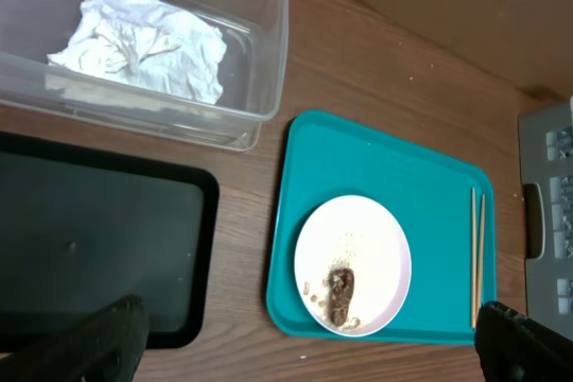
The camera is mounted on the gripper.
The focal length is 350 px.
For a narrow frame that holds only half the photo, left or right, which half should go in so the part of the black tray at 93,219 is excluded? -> right
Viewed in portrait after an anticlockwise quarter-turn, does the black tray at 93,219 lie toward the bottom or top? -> bottom
